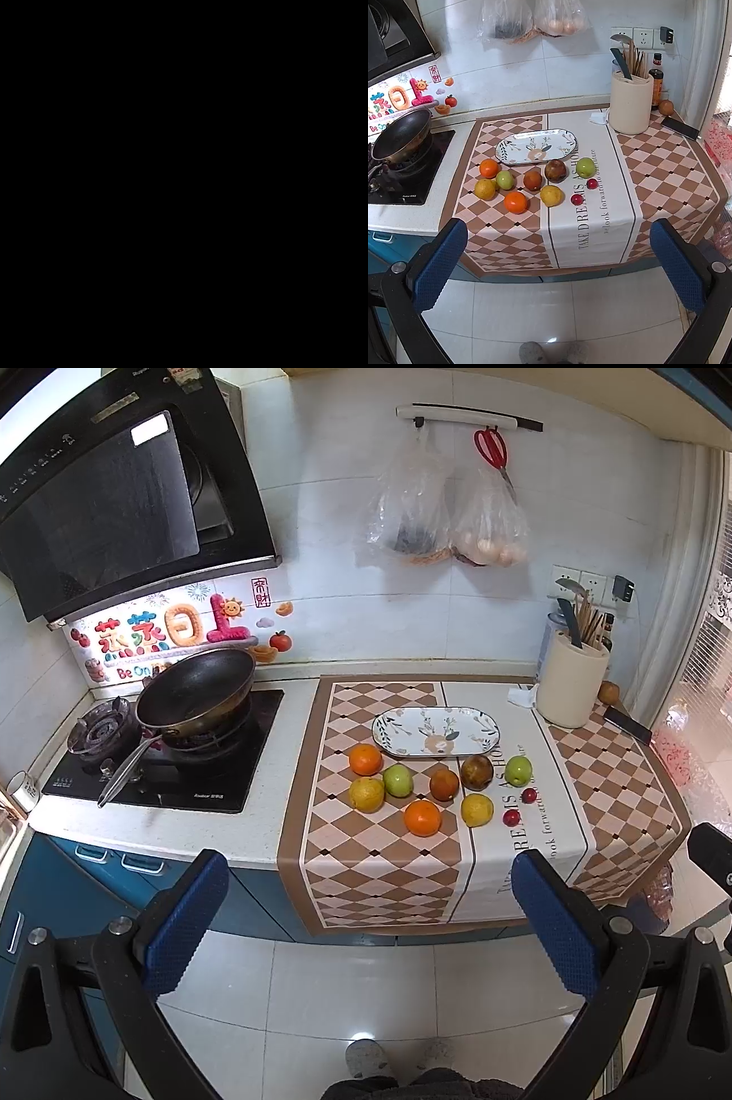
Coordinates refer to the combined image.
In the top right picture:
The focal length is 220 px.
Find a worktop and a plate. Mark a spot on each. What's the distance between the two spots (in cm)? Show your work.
Worktop: at (589, 214), depth ≈ 56.1 cm
Plate: at (507, 148), depth ≈ 77.1 cm
Gap in the image plane ≈ 31.9 cm
Depth gap = 77.1 − 56.1 = 21.0 cm
Straight-line distance = √(gap in the image plane² + depth gap²) = √(31.9² + 21.0²) = 38.2 cm
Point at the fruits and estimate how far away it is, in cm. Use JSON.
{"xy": [525, 180], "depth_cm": 61.8}
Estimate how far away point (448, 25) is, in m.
0.651
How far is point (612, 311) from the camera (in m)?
0.955
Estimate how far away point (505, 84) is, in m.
0.864
